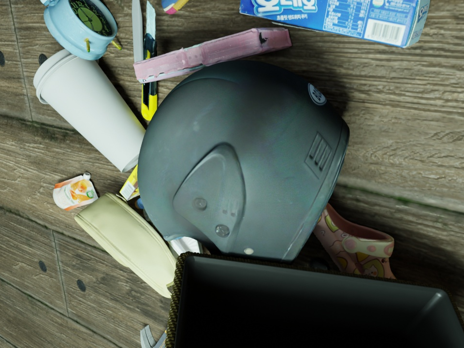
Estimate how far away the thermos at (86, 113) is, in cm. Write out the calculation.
Opposite edges: (38, 68), (138, 155)
Actual size across the line of sight ≈ 24.4 cm
Size in the image = √((138 - 38)² + (155 - 68)²) = 133 px
Focal length ≈ 440 px
Depth = focal length · actual size / size in the image = 440 · 24.4 / 133 = 80.7 cm
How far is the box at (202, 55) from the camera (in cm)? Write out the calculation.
Opposite edges: (134, 73), (289, 33)
Actual size across the line of sight ≈ 23.4 cm
Size in the image = √((289 - 134)² + (73 - 33)²) = 160 px
Depth = focal length · actual size / size in the image = 440 · 23.4 / 160 = 64.3 cm
